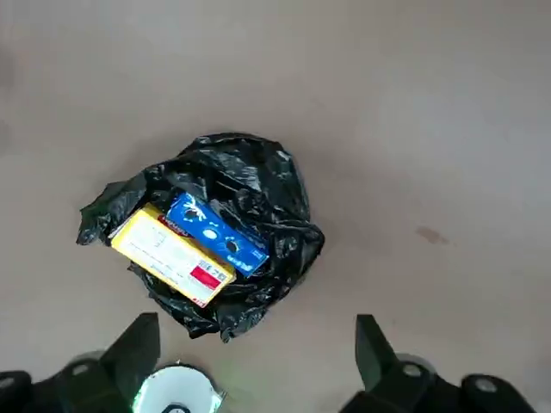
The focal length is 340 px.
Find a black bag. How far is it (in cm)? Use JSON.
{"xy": [244, 174], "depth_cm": 48.2}
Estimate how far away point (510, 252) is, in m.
0.68
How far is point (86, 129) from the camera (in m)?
0.54
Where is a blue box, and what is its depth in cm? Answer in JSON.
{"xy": [238, 249], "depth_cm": 56.3}
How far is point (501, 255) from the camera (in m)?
0.68
